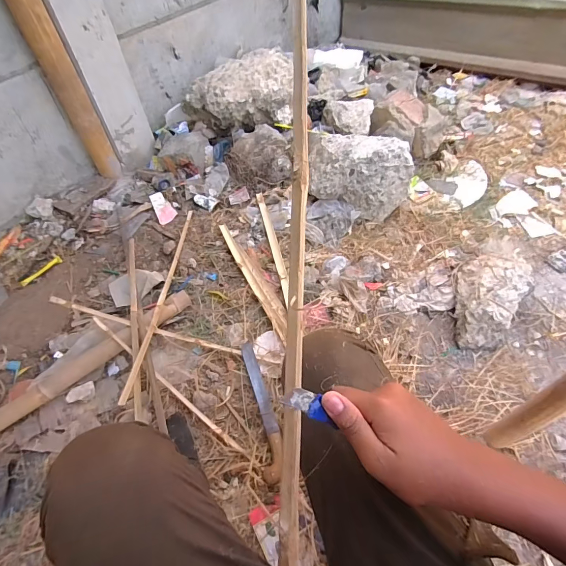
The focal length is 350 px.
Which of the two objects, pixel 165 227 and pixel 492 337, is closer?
pixel 492 337

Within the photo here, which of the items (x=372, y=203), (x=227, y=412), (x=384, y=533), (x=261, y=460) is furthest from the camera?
(x=372, y=203)

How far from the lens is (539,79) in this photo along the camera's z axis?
152.1 cm

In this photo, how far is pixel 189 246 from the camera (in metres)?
1.150

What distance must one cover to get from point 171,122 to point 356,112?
741mm

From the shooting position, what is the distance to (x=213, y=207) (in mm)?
1264

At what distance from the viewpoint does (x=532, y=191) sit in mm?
1225

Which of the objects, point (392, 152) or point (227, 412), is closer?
point (227, 412)

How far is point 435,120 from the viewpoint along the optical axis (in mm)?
1240

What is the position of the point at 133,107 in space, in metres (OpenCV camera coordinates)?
(-0.558, -0.652, 1.293)

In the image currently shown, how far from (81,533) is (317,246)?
0.945 meters

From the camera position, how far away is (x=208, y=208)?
1.259 metres

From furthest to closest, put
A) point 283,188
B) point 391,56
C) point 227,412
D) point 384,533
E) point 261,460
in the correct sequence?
1. point 391,56
2. point 283,188
3. point 227,412
4. point 261,460
5. point 384,533

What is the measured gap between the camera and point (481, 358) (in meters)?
0.897

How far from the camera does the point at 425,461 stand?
0.285 m

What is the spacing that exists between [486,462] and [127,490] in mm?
295

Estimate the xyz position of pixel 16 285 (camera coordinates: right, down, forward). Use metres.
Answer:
(-0.858, 0.008, 1.100)

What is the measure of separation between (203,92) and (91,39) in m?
0.378

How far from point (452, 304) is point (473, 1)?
1394 millimetres

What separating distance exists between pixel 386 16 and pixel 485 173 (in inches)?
41.65

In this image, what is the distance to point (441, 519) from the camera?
0.355 m

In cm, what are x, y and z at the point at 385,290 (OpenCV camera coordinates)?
(29.5, 2.1, 103.7)
